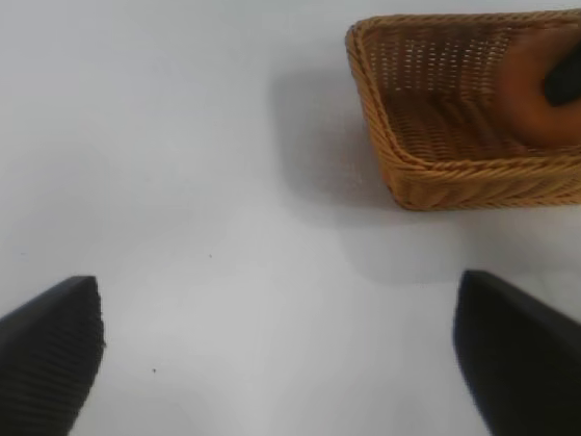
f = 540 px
Question: Work out which of the point at (255, 56) and the point at (191, 312) is closer to the camera.
Answer: point at (191, 312)

Question: Work out which of the point at (298, 427) and the point at (31, 108) is closer to the camera.
Answer: point at (298, 427)

Question: Tell me the distance from the camera to the point at (384, 259). Use cm. No need to be exact.
Answer: 43

Question: How far off is the point at (387, 197) from the point at (384, 259), in cm? No need to be exact.
Answer: 6

Question: Could you check if the point at (472, 265) is closer to the camera than 85 centimeters? Yes or no?
Answer: yes

Question: What's the depth to the point at (387, 197), in cm? No need to be exact.
Answer: 46

